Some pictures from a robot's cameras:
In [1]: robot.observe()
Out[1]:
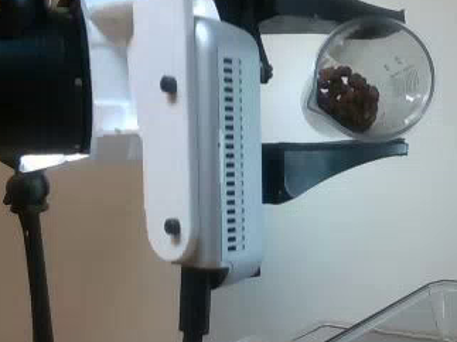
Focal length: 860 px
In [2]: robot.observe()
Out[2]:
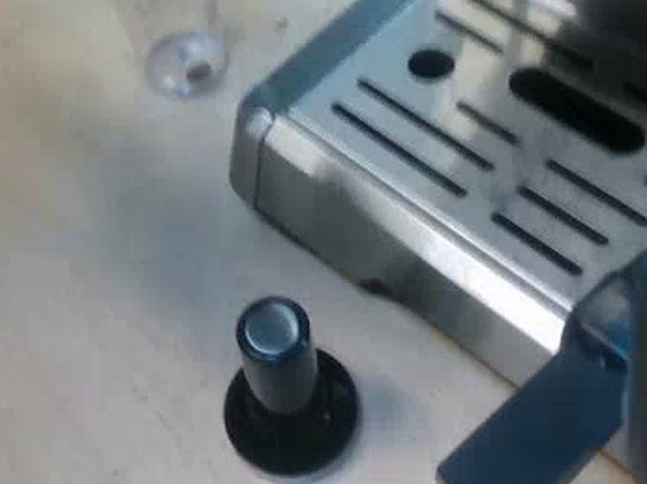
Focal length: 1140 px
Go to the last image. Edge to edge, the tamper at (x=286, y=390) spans 0.046 m.
